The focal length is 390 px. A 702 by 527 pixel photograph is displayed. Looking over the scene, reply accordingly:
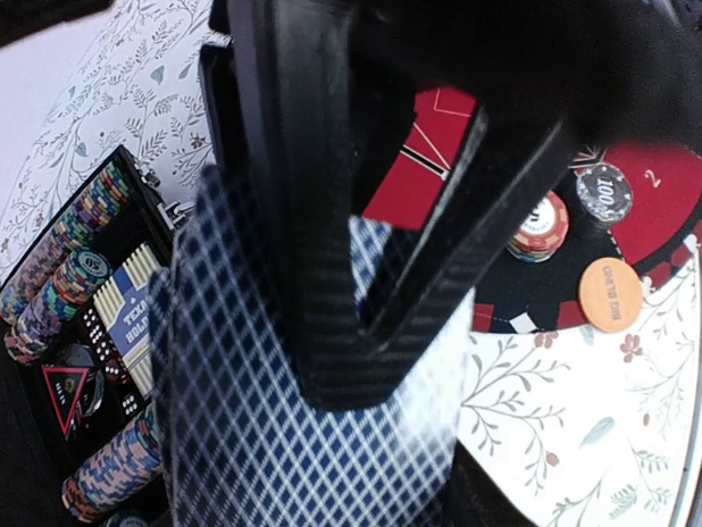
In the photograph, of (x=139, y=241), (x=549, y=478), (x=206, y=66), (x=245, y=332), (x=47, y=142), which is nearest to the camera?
(x=245, y=332)

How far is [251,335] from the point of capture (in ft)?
0.198

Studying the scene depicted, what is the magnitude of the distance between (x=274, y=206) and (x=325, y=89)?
1.6cm

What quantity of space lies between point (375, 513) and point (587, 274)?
0.692 feet

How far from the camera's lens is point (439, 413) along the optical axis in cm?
7.2

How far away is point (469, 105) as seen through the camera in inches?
10.43

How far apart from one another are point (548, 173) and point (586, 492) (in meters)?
0.229

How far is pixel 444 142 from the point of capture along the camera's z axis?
26.0 cm

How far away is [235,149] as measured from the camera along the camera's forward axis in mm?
95

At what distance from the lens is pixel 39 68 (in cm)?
36.4

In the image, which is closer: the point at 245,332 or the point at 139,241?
the point at 245,332

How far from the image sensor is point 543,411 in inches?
7.91

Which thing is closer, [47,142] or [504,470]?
[504,470]

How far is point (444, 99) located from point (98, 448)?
36.9 centimetres

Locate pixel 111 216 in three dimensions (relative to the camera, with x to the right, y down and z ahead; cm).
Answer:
(-19.2, -3.7, 26.9)

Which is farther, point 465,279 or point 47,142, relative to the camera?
point 47,142

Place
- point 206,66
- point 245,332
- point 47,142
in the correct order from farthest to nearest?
point 47,142
point 206,66
point 245,332

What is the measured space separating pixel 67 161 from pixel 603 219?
493 mm

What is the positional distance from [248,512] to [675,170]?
335mm

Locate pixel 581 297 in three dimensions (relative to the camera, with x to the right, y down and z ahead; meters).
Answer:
(0.142, 0.021, 0.210)

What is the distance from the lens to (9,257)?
0.322 m

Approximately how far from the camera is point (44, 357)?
249mm

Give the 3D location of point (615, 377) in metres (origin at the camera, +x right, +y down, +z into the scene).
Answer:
(0.165, 0.072, 0.197)
